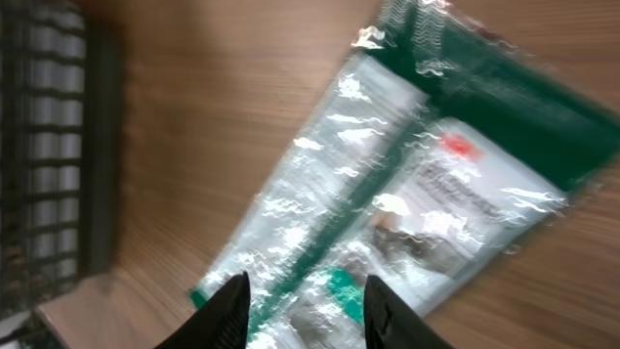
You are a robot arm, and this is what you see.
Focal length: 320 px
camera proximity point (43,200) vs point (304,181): point (304,181)
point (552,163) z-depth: 6.0in
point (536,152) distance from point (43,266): 17.9in
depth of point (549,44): 6.0in
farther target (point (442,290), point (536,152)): point (442,290)
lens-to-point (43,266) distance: 13.3in
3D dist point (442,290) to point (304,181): 4.5in
